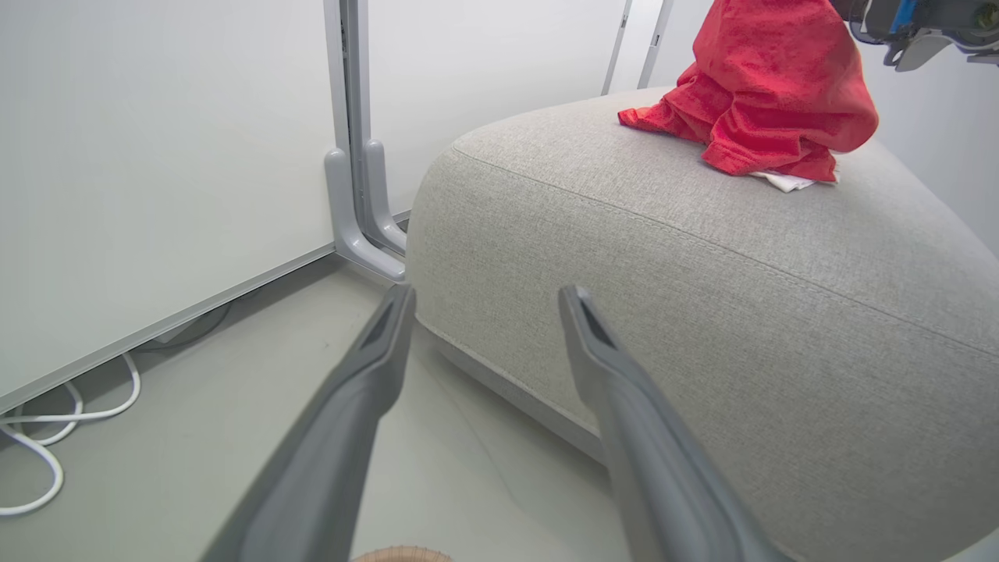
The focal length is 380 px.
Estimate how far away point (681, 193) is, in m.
0.307
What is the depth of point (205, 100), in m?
0.424
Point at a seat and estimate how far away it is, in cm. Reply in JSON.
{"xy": [702, 312], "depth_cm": 27.7}
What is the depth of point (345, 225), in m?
0.680
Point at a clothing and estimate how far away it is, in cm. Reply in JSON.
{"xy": [773, 102], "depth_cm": 30.8}
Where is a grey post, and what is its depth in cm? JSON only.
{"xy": [356, 118], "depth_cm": 62.1}
